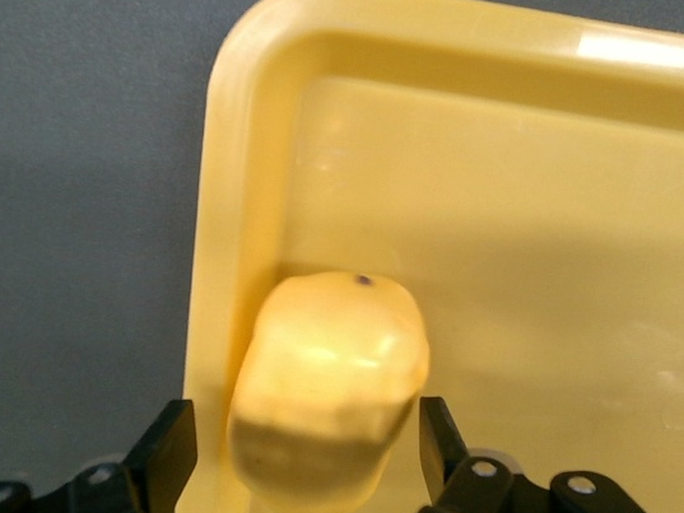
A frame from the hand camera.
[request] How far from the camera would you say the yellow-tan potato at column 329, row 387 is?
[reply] 0.154 m
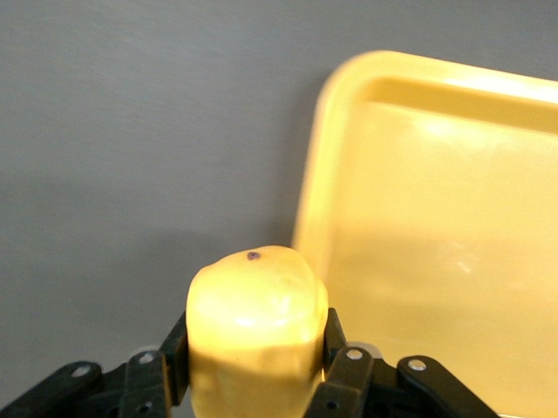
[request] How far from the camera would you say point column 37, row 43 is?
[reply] 0.211 m
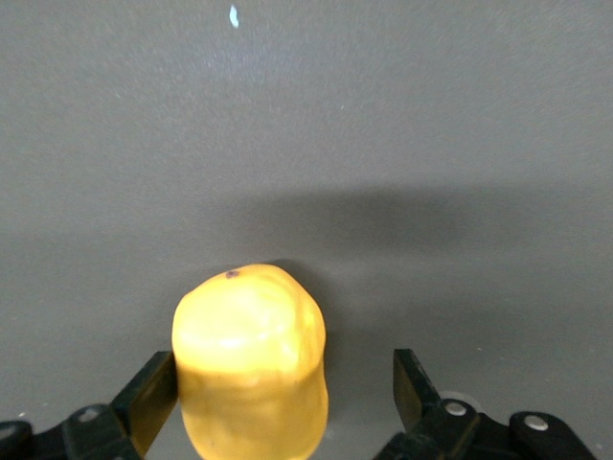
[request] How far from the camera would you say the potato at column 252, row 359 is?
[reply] 0.132 m
